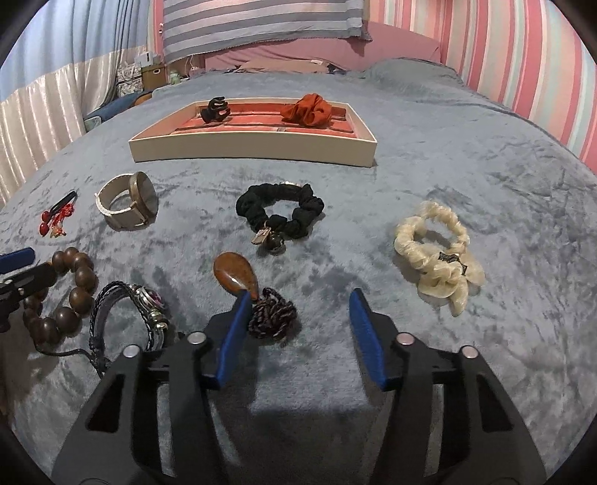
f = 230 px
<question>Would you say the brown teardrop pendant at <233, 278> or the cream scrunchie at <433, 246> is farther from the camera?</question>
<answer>the cream scrunchie</answer>
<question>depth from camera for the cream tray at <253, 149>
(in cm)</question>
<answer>25.1 cm</answer>
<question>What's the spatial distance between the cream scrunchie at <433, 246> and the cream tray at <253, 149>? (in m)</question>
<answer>0.213 m</answer>
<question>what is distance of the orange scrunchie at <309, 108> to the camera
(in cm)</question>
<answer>34.0 cm</answer>
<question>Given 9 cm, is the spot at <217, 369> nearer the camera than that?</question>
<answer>yes</answer>
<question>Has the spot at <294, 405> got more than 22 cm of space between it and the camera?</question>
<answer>no</answer>
